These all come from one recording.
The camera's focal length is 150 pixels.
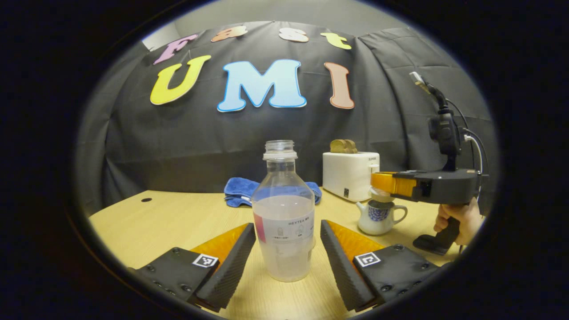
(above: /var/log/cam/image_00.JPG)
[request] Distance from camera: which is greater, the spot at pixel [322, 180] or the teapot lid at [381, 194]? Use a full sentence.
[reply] Between the spot at pixel [322, 180] and the teapot lid at [381, 194], the object deeper in the scene is the spot at pixel [322, 180].
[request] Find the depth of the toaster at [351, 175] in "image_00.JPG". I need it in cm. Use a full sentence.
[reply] The range from the camera to the toaster at [351, 175] in "image_00.JPG" is 40.9 cm.
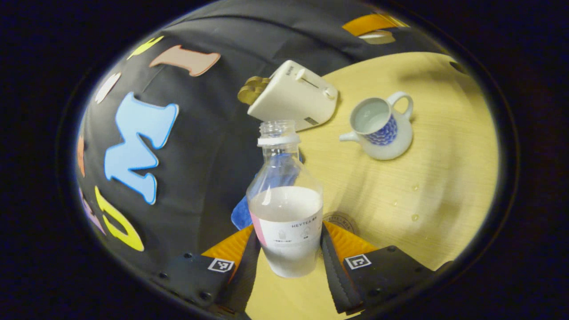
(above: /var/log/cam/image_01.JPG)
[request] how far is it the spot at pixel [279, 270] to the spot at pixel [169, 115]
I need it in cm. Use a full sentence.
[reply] distance from the spot at pixel [279, 270] to the spot at pixel [169, 115] is roughly 52.5 cm
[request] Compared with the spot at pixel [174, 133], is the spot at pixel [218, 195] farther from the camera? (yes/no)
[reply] Yes.
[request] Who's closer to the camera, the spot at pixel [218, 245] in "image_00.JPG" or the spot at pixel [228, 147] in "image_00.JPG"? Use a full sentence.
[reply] For the spot at pixel [218, 245] in "image_00.JPG" versus the spot at pixel [228, 147] in "image_00.JPG", closer to the camera is the spot at pixel [218, 245] in "image_00.JPG".
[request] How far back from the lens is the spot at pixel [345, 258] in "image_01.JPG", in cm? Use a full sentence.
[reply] Measured from the camera, the spot at pixel [345, 258] in "image_01.JPG" is 6.1 cm away.
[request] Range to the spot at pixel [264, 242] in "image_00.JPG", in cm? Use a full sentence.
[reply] From the look of it, the spot at pixel [264, 242] in "image_00.JPG" is 12.4 cm from the camera.
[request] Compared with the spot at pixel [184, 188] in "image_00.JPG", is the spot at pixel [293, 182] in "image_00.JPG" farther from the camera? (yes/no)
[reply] No.
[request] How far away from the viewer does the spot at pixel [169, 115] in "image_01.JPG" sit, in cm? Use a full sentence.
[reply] The estimated depth of the spot at pixel [169, 115] in "image_01.JPG" from the camera is 32.6 cm.
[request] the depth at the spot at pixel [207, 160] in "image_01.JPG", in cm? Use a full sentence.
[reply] Relative to the camera, the spot at pixel [207, 160] in "image_01.JPG" sits at a depth of 41.0 cm.
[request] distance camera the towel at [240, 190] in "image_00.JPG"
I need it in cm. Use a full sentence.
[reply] The image puts the towel at [240, 190] in "image_00.JPG" at a depth of 48.8 cm.
